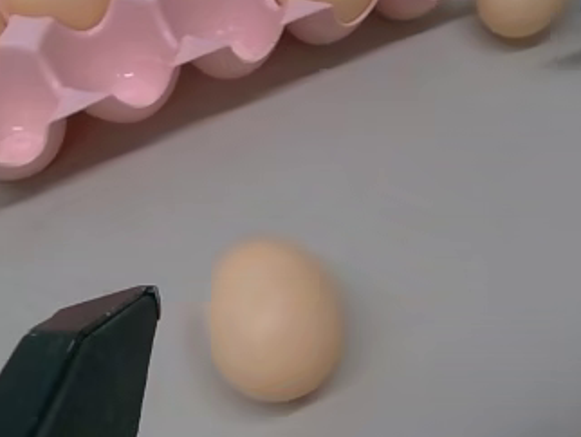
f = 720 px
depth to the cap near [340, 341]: no cap in view
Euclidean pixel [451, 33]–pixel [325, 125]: 0.082 meters
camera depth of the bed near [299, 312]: no bed in this image
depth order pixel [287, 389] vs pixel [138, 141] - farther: pixel [138, 141]
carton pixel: [138, 31]
